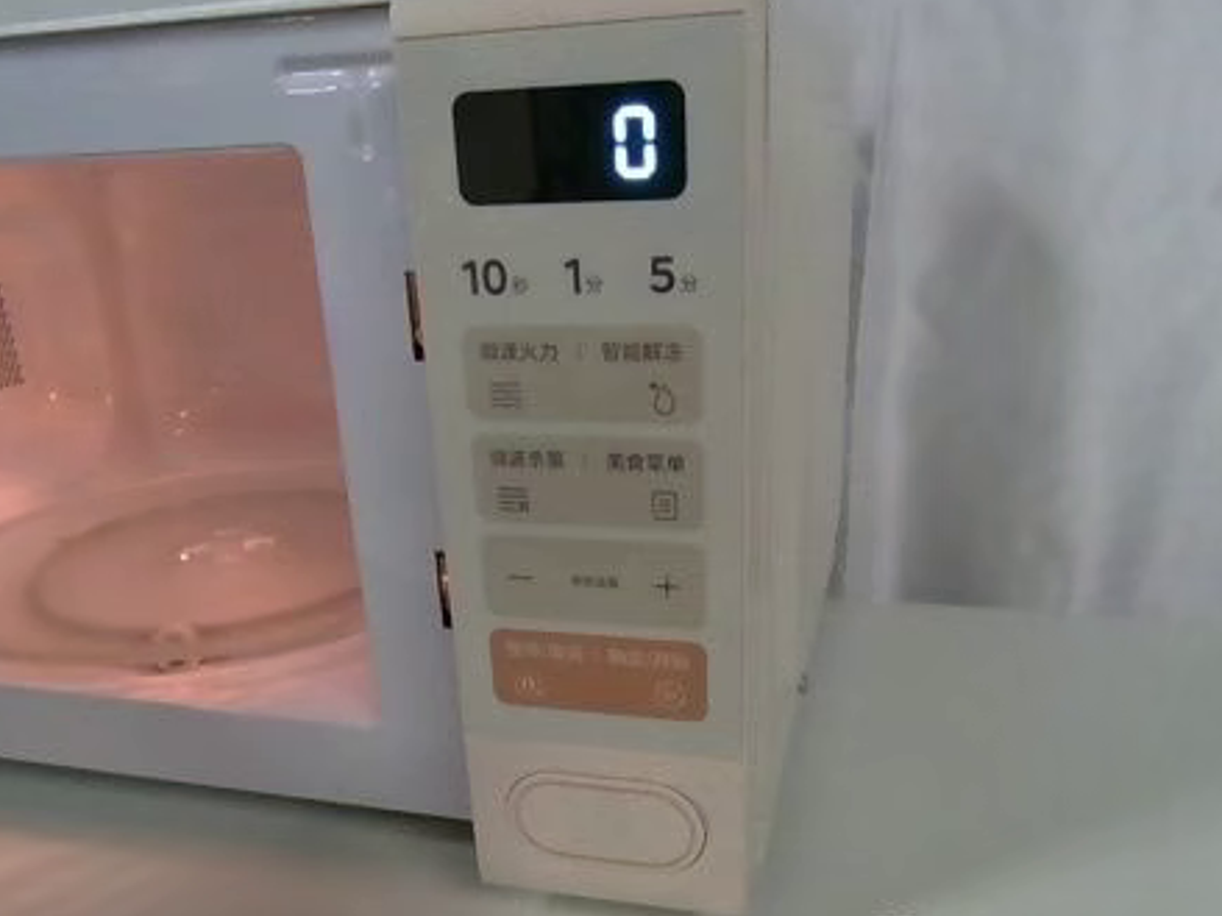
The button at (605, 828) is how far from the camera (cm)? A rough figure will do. about 31 centimetres
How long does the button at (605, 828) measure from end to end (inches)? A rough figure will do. about 2 inches
